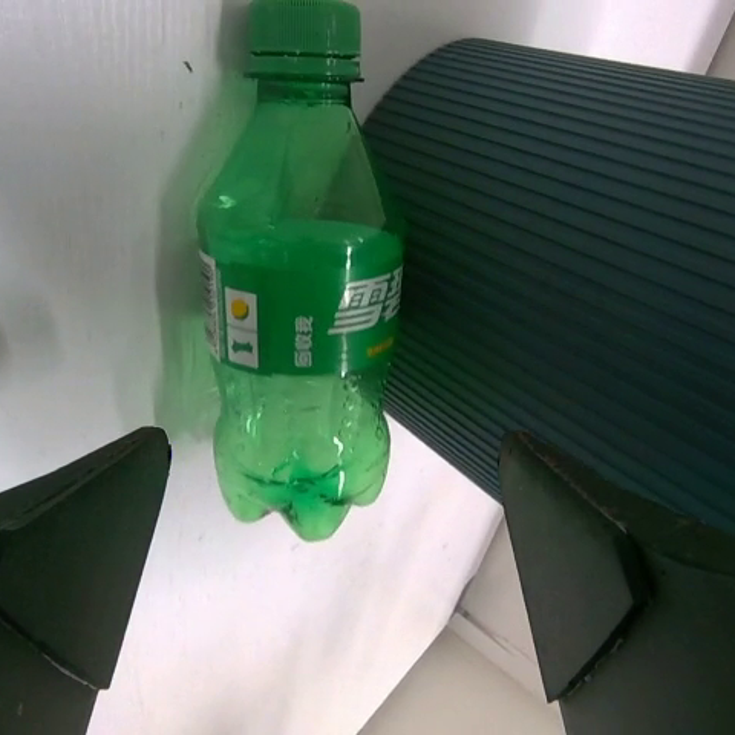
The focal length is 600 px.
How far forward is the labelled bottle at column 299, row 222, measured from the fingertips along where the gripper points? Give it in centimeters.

approx. 5.5 cm

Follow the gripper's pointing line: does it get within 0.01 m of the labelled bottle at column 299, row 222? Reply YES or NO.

NO

